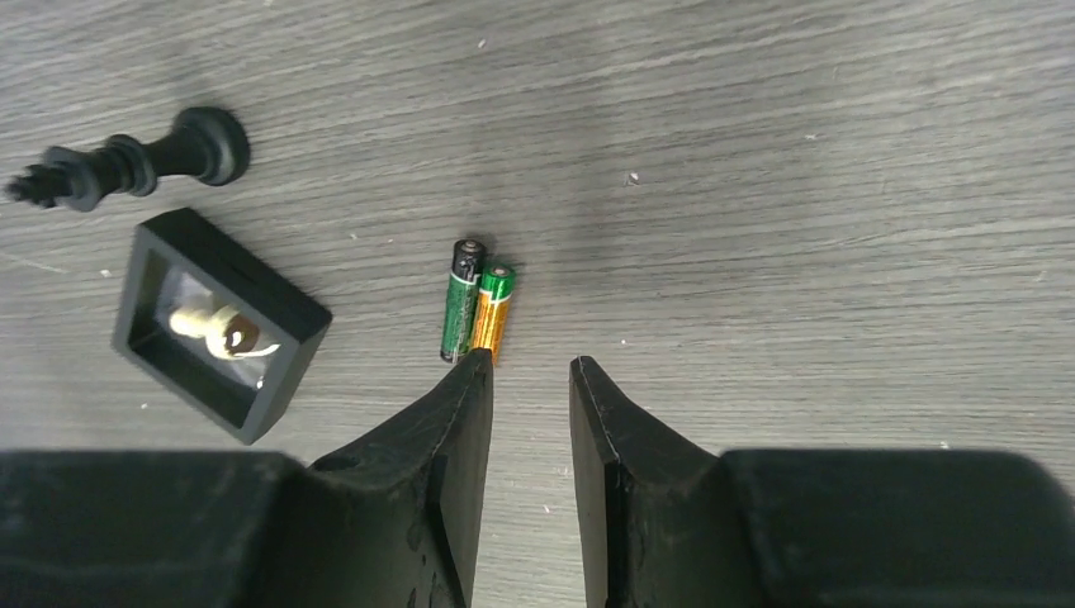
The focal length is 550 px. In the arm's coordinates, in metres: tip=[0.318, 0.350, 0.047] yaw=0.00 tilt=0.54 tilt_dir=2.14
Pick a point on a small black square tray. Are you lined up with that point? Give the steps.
Small black square tray: at (216, 322)
Where the gripper would land: (562, 318)
Error right in the picture: about -0.127 m
Error up in the picture: about -0.013 m
Picture right, in the arm's axes = (cos(yaw), sin(yaw)) = (cos(0.00), sin(0.00)) = (1.000, 0.000)
Picture up, in the arm's axes = (-sin(yaw), cos(yaw)) = (0.000, 1.000)
Move = error right * picture right + error up * picture up = -0.127 * (1.000, 0.000) + (-0.013) * (0.000, 1.000) = (-0.127, -0.013) m
Target = tip + move = (0.318, 0.350) + (-0.127, -0.013) = (0.191, 0.337) m
Length of the move = sqrt((-0.127)^2 + (-0.013)^2) = 0.128 m
Lined up (within 0.02 m)? 0.128 >= 0.02, so no
